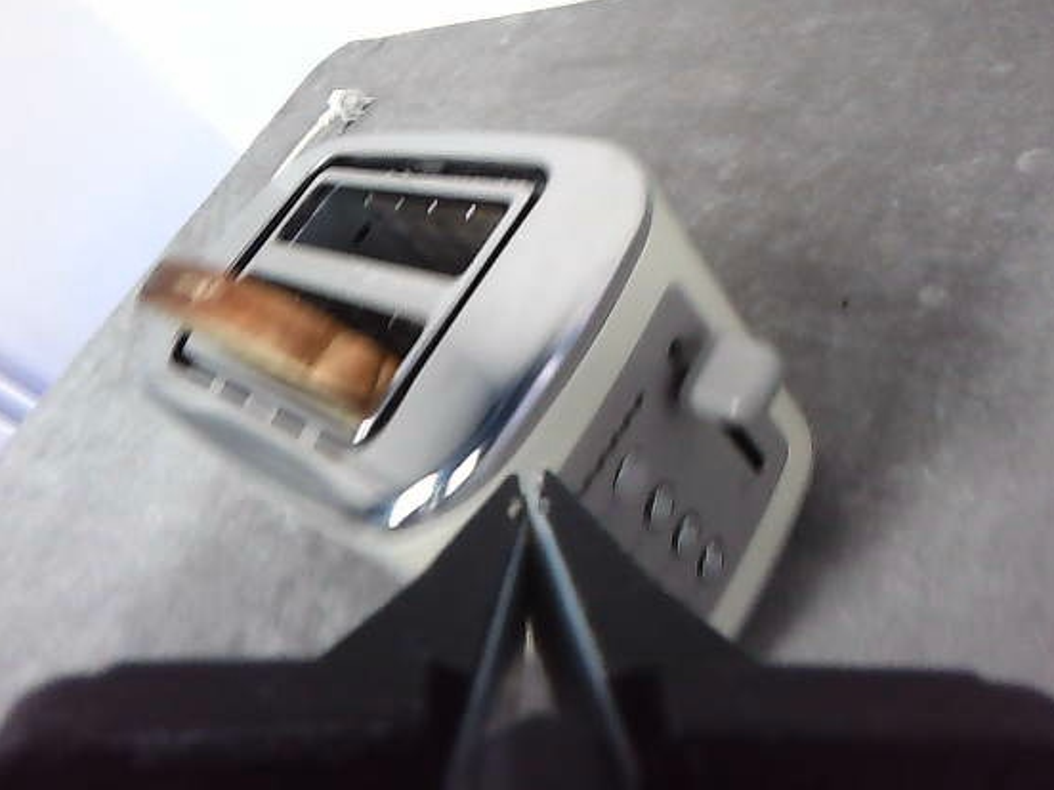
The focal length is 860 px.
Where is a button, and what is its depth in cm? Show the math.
Position in the image: (739, 378)
Endpoints: (705, 418), (765, 343)
Span in pixels = √((765 − 705)² + (418 − 343)²) = 96 px
Actual span ≈ 2.9 cm
Depth = focal length × actual span ÷ span in pixels = 860 × 2.9 ÷ 96 = 26.0 cm
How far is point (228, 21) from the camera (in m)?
1.098
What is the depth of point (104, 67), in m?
1.215
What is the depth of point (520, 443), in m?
0.240
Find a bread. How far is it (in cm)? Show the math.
Position in the image: (277, 342)
Endpoints: (250, 365), (290, 293)
Span in pixels = √((290 − 250)² + (365 − 293)²) = 82 px
Actual span ≈ 2.9 cm
Depth = focal length × actual span ÷ span in pixels = 860 × 2.9 ÷ 82 = 30.4 cm
